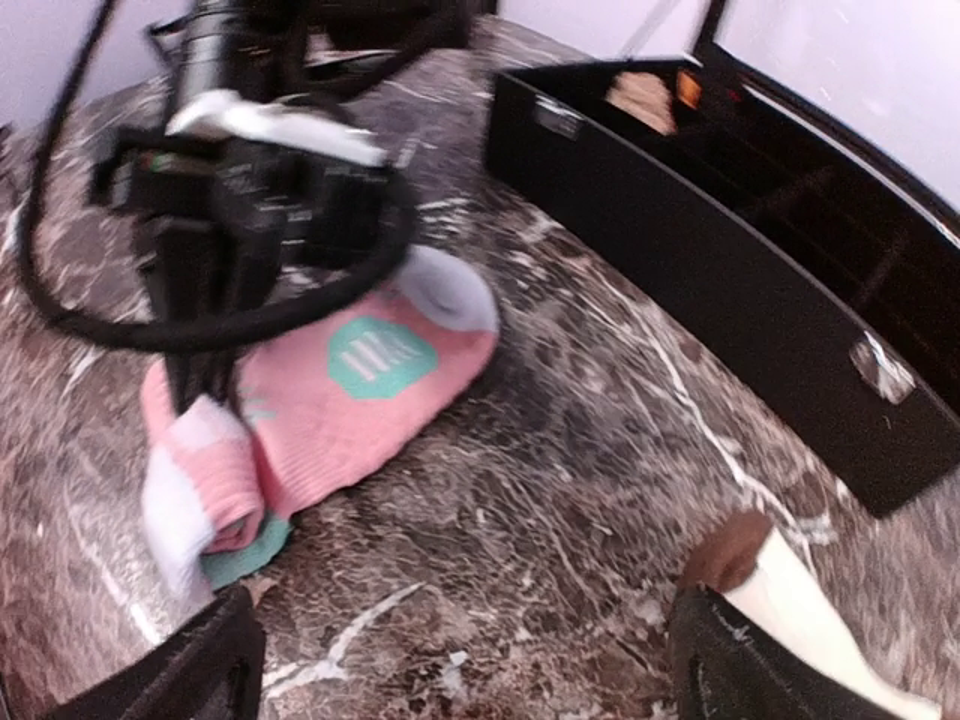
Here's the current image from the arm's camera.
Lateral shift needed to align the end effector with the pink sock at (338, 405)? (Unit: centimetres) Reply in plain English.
For the fingers to line up with the pink sock at (338, 405), the hand should shift 5.4 centimeters left.
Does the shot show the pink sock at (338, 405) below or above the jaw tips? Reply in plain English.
In the shot, the pink sock at (338, 405) is above the jaw tips.
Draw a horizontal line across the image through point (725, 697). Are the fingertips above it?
Yes.
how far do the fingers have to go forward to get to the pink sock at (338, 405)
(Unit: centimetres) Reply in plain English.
Ignoring sideways offset, the pink sock at (338, 405) is ahead of the fingertips along the tool axis by 11.8 centimeters.
